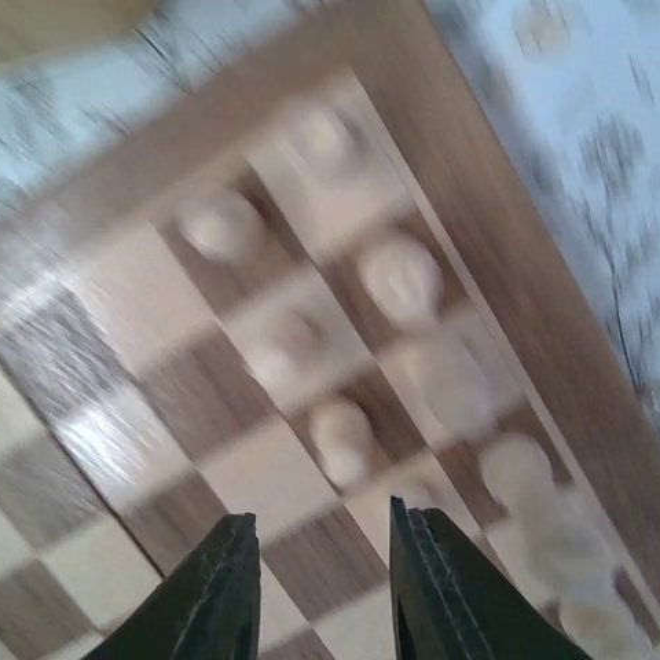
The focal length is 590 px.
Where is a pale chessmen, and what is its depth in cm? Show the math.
Position in the image: (222, 223)
Edges: (207, 195), (241, 263)
Size in pixels = sqrt((241 - 207)^2 + (263 - 195)^2) = 76 px
Physical size ≈ 1.9 cm
Depth = focal length * physical size / size in pixels = 590 * 1.9 / 76 = 14.8 cm
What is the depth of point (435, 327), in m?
0.16
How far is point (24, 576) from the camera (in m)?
0.18
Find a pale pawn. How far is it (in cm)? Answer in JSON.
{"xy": [340, 425], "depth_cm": 15.1}
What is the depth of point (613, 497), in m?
0.17
